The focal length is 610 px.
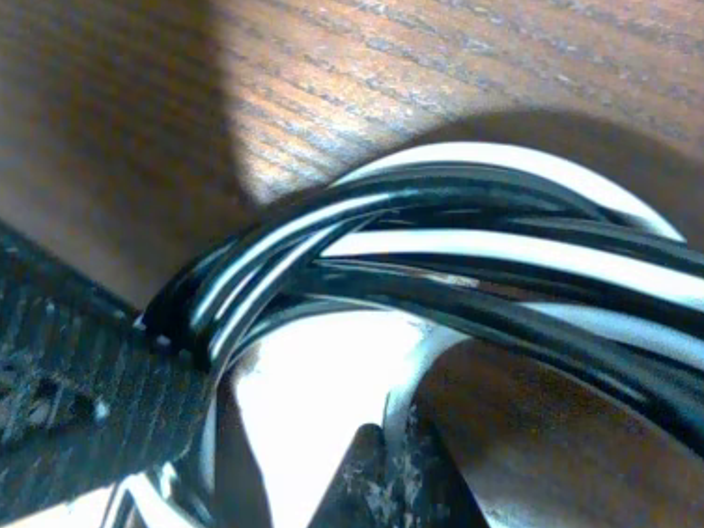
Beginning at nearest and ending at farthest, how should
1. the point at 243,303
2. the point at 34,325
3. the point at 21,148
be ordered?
the point at 34,325 → the point at 243,303 → the point at 21,148

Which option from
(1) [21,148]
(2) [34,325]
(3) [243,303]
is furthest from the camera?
(1) [21,148]

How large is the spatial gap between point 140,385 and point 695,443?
0.244ft

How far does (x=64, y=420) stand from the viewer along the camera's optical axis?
0.08 metres

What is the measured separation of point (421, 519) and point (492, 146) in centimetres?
4.9

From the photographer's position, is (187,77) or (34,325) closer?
(34,325)

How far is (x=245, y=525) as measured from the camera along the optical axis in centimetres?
10.7

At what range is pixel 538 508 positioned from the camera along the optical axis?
9.2 cm

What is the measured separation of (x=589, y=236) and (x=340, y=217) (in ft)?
0.11

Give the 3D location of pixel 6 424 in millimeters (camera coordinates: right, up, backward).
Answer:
(-40, -19, -71)

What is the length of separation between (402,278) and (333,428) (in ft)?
0.10

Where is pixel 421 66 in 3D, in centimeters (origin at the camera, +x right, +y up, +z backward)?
(1.0, 2.9, -8.8)

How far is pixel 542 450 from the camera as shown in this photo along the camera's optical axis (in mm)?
90

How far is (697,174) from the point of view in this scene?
7.8 cm

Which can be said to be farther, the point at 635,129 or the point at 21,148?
the point at 21,148

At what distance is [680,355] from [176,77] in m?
0.09

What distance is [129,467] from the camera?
8.7 cm

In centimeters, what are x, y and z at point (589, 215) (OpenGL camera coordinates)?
(3.1, 0.6, -7.7)

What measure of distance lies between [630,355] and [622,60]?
3.9cm

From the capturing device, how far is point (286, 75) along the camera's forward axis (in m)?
0.09

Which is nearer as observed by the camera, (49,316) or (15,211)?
(49,316)

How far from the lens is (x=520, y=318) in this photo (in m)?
0.08

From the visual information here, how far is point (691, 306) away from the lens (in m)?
0.07
